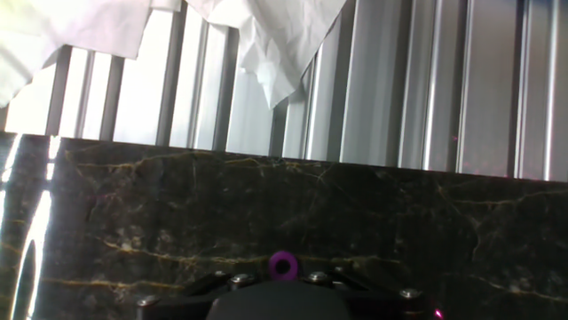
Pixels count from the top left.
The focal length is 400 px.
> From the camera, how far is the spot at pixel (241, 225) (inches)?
10.7 inches, roughly.
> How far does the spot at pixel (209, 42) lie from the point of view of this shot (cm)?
It's 28.5 centimetres away.
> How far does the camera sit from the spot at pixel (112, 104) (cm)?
The depth is 28.4 centimetres.
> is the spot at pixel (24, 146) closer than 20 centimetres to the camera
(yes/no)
No.
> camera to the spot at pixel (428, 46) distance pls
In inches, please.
I'd estimate 11.0 inches.
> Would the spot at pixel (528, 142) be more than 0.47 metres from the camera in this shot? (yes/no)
No.
